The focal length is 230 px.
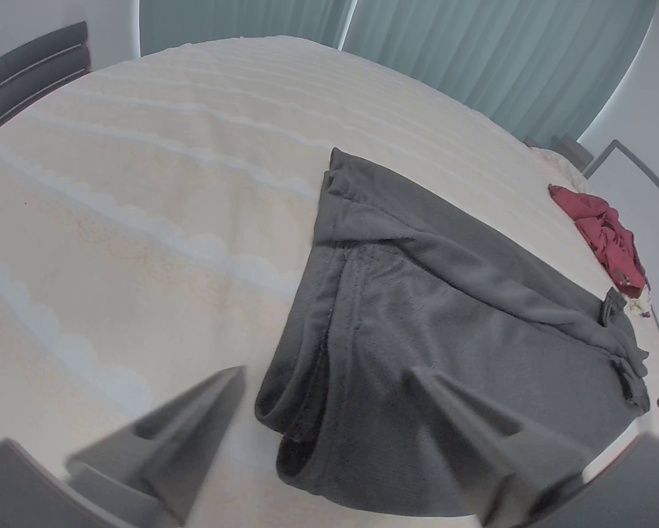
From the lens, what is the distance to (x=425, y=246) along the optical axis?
162mm

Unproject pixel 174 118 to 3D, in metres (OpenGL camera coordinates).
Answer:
(-0.154, 0.143, -0.176)

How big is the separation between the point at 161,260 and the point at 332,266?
0.094 m

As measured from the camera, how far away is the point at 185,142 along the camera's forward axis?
0.159 metres

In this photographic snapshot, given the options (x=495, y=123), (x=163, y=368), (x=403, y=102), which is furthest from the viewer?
(x=495, y=123)

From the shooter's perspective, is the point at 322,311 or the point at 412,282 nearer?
the point at 322,311

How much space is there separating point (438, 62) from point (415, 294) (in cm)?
157.4

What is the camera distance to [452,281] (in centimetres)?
15.9

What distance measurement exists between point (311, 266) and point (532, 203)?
470mm

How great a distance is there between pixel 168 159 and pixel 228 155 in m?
0.047

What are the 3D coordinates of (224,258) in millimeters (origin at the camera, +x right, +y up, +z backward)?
(-55, 3, -115)

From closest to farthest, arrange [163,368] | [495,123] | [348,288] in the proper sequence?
[163,368]
[348,288]
[495,123]

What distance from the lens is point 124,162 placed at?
0.128m

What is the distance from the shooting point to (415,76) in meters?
1.087

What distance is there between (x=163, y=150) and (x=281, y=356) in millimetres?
179

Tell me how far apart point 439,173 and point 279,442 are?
298 millimetres

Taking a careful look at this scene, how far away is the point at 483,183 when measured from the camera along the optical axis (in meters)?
0.294

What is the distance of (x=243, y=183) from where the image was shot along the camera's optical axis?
150mm

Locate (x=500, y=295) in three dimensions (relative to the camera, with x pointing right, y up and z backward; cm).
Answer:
(14.2, -2.7, -16.4)

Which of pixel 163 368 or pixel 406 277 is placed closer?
pixel 163 368

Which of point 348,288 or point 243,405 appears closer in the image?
point 243,405

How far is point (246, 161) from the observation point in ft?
0.542

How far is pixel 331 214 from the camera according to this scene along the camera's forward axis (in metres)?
0.158
